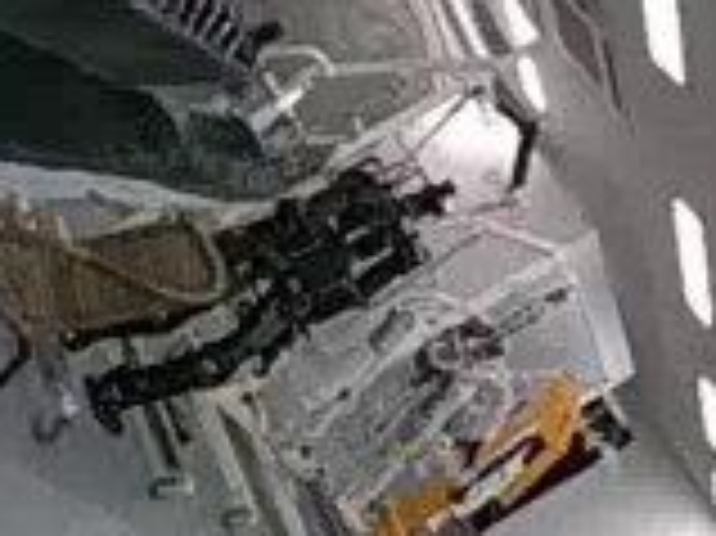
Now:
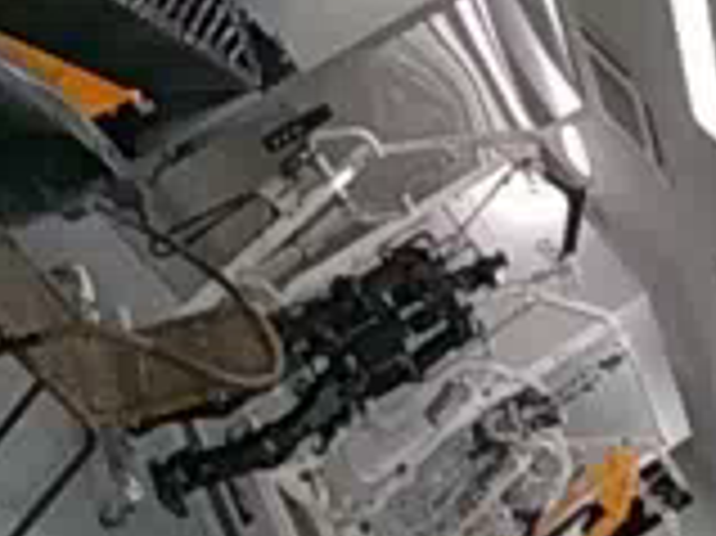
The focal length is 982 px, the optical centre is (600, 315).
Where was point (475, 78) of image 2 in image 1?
[431, 2]
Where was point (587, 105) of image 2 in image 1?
[545, 38]
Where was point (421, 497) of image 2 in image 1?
[362, 423]
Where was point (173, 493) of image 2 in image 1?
[109, 410]
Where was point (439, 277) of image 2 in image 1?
[385, 202]
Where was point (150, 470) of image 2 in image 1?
[86, 386]
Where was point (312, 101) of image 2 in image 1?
[262, 16]
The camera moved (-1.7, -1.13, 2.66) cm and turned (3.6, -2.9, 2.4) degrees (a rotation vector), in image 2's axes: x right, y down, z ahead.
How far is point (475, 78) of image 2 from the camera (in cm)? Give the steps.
Match in image 1: (431, 2)
Lens distortion: small
Without the rotation = (431, 2) rotated by (-3.6, 2.9, -2.4) degrees = (473, 77)
Shift in x = 473 - 475 = -2 px, too small to triangulate
Depth by eye: about 575.8 cm
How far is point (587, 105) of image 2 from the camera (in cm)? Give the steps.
Match in image 1: (545, 38)
Lens distortion: small
Without the rotation = (545, 38) rotated by (-3.6, 2.9, -2.4) degrees = (585, 105)
Shift in x = 585 - 587 = -2 px, too small to triangulate
Depth by eye: about 632.7 cm
